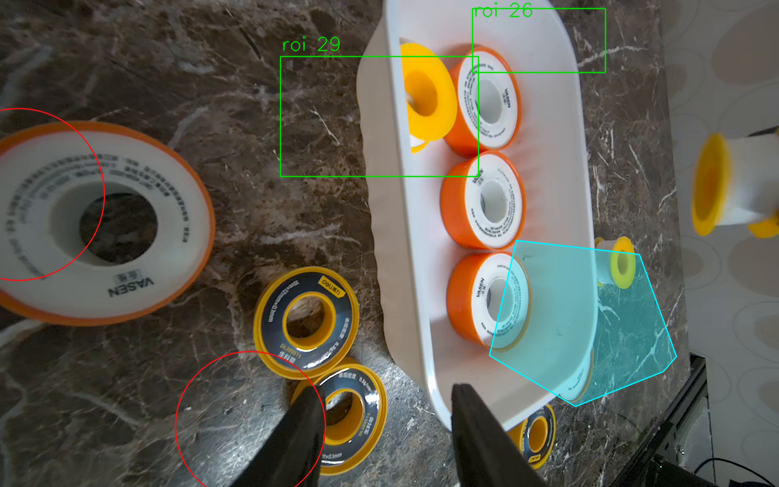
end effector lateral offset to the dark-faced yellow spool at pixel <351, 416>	left: 2.1cm
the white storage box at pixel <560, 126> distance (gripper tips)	21.4cm
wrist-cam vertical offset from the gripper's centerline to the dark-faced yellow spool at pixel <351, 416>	down: 7.8cm
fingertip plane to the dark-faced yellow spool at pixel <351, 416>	4.3cm
